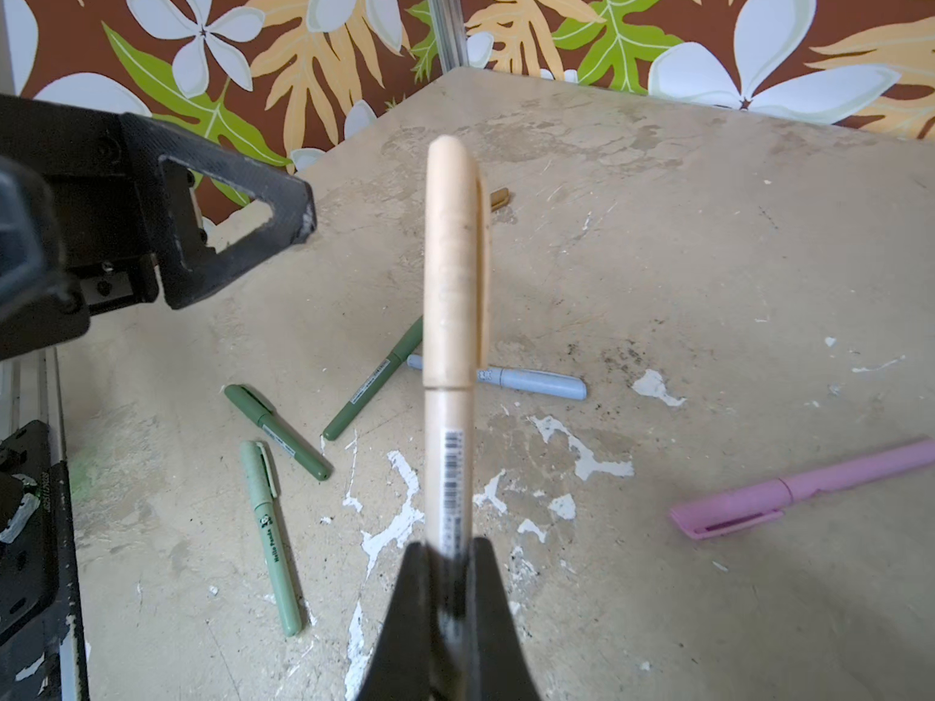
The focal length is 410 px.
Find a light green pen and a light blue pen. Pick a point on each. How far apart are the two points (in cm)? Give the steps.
Light green pen: pixel (254, 454), depth ~ 31.0 cm
Light blue pen: pixel (533, 381), depth ~ 28.6 cm
Difference across the image ~ 21.2 cm
Depth difference = 31.0 - 28.6 = 2.4 cm
Total distance = sqrt(difference across the image**2 + depth difference**2) = sqrt(21.2**2 + 2.4**2) = 21.3 cm
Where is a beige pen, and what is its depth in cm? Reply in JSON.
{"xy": [457, 194], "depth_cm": 9.8}
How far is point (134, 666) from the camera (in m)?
0.252
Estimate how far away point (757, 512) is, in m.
0.209
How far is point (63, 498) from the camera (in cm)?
34.8
